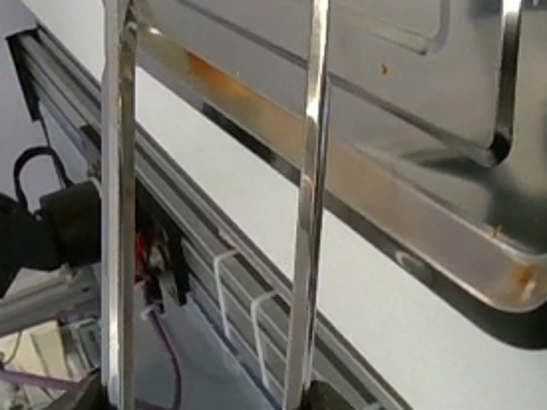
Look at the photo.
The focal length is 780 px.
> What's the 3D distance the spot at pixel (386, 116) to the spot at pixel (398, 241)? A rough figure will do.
38 millimetres
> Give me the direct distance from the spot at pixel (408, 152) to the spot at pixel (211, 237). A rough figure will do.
246 millimetres
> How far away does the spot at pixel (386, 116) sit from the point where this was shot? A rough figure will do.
240 millimetres
